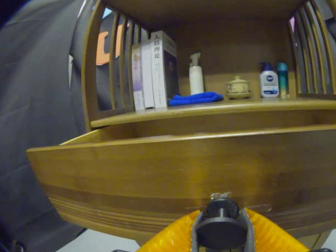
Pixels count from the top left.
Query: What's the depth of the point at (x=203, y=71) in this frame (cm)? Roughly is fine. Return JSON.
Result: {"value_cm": 59}
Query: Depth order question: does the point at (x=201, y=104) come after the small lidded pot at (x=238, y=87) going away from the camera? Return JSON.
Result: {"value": false}
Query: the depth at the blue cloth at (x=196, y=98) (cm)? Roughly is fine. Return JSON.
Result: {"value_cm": 48}
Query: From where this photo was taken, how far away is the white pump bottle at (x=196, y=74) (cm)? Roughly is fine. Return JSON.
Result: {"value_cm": 56}
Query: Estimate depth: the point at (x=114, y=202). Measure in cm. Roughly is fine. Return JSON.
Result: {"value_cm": 15}
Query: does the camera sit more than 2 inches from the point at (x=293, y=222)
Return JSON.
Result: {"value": true}
